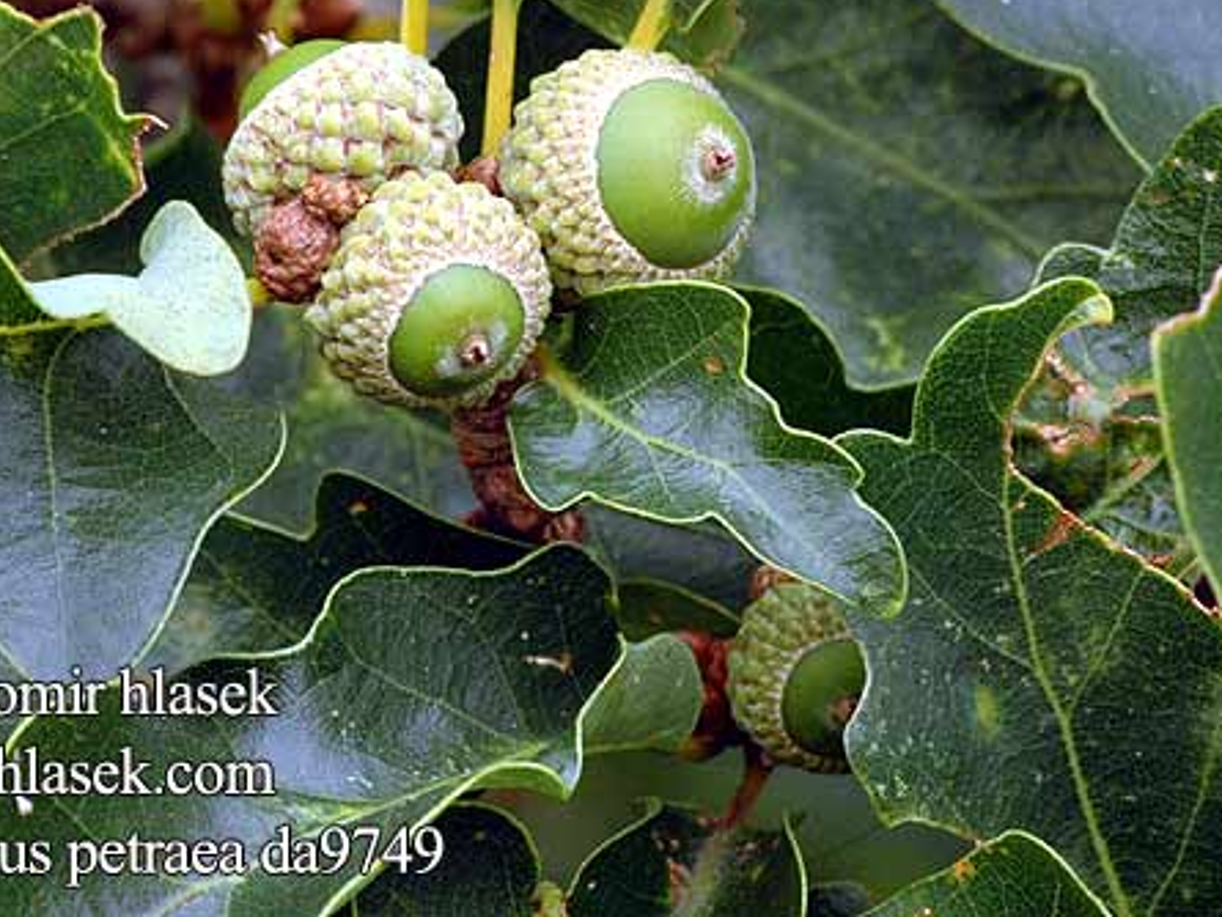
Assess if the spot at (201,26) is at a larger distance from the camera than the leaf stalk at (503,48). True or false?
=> true
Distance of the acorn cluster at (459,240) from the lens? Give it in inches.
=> approx. 8.4 inches
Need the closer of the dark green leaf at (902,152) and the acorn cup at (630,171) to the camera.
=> the acorn cup
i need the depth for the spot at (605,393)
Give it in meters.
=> approx. 0.216 meters
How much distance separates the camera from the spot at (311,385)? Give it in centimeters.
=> approx. 26.4 centimeters
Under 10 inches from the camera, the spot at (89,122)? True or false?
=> true
